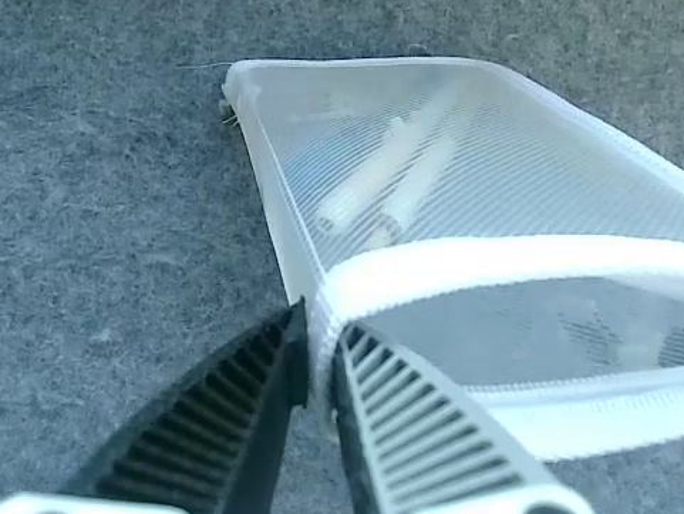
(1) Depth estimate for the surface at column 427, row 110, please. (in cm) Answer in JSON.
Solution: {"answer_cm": 28.0}
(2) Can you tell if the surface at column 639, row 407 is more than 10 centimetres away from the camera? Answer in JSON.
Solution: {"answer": true}
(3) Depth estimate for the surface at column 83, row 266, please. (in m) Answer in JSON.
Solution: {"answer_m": 0.290}
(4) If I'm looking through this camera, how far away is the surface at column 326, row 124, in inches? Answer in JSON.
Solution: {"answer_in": 10.7}
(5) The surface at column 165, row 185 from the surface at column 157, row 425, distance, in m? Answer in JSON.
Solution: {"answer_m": 0.212}
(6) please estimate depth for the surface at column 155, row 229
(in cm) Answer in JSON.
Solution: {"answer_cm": 29.4}
